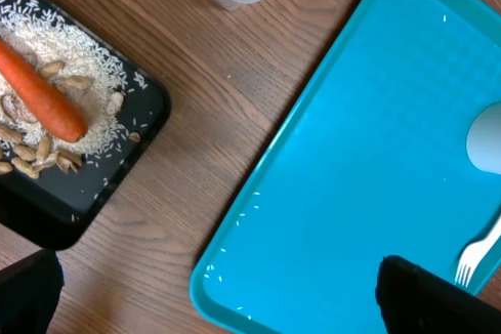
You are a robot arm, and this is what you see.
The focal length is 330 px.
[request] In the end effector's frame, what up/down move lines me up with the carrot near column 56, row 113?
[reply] Down: 22mm
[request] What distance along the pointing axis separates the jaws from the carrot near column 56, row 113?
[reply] 192mm
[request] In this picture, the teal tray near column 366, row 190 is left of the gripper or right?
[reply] Right
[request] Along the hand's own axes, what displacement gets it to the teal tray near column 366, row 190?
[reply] Right: 155mm / down: 121mm / forward: 228mm
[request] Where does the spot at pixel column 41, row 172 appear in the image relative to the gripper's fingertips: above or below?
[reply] Above
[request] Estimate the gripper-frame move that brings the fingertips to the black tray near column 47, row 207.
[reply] Left: 172mm / down: 123mm / forward: 199mm
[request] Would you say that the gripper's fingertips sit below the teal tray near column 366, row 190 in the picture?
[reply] Yes
